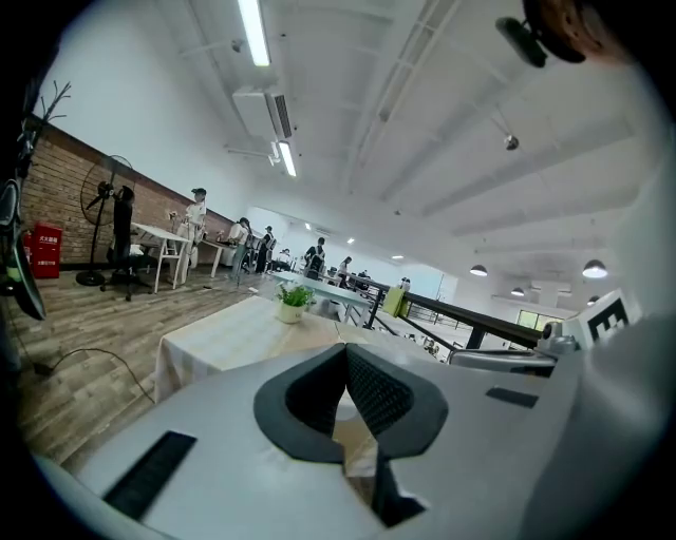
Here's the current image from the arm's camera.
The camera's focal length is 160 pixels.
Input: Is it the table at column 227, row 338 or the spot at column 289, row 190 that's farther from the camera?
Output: spot at column 289, row 190
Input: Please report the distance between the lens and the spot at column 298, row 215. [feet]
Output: 14.7
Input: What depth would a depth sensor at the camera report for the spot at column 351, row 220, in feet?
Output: 14.9
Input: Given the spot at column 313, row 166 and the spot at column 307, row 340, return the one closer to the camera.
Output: spot at column 307, row 340
